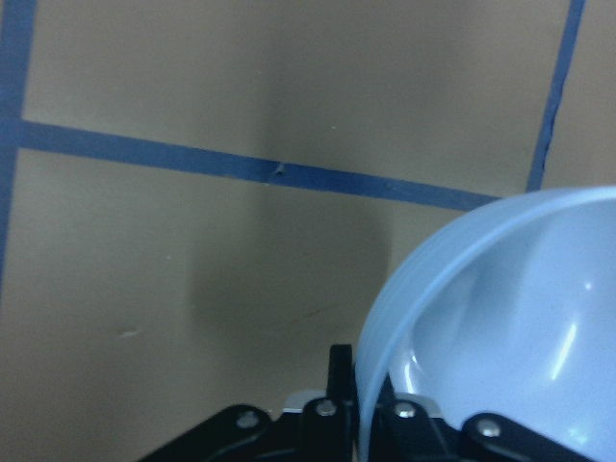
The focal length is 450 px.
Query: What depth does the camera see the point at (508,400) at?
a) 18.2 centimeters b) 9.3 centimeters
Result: a
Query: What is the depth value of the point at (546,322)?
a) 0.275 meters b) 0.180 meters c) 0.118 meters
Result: b
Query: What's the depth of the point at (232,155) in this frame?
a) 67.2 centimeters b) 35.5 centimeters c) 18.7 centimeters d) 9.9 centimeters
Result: c
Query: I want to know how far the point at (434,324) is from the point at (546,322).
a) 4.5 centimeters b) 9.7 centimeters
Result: a
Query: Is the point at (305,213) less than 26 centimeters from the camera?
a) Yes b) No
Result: a
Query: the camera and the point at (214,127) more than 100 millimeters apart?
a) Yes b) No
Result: a
